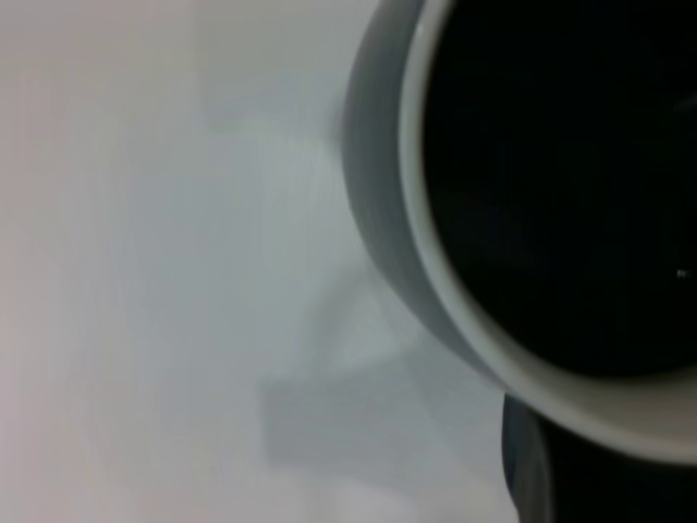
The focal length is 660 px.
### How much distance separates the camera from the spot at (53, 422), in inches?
about 7.8 in

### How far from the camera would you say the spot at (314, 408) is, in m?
about 0.199 m

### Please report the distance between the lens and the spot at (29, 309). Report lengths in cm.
about 19.2 cm

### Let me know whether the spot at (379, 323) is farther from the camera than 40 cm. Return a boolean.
false

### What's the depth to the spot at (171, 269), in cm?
about 19.2 cm

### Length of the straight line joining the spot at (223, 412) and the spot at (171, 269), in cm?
about 4.5 cm

